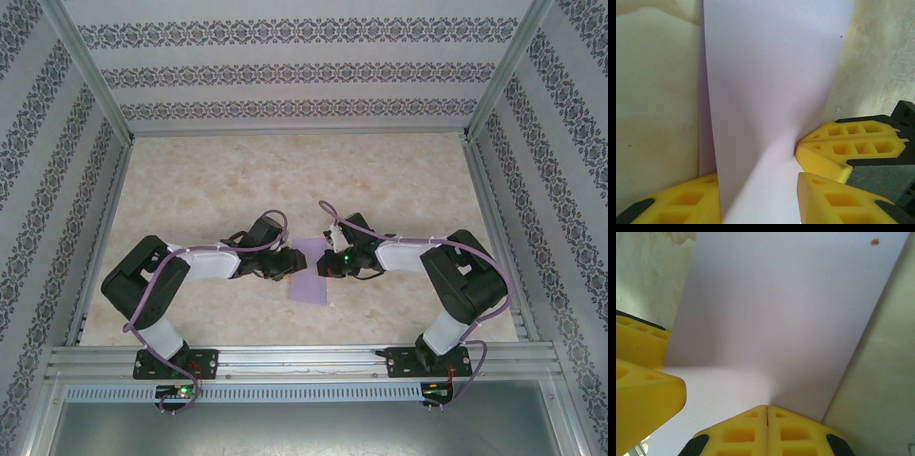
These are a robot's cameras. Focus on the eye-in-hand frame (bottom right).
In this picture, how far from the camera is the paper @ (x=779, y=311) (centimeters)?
around 8.0 cm

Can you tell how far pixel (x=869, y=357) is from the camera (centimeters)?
around 6.2 cm

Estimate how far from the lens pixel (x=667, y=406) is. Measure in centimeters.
around 7.9 cm

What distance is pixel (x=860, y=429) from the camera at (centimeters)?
around 6.7 cm

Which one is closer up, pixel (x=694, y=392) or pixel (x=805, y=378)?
pixel (x=805, y=378)

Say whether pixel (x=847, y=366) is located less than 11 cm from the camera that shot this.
yes

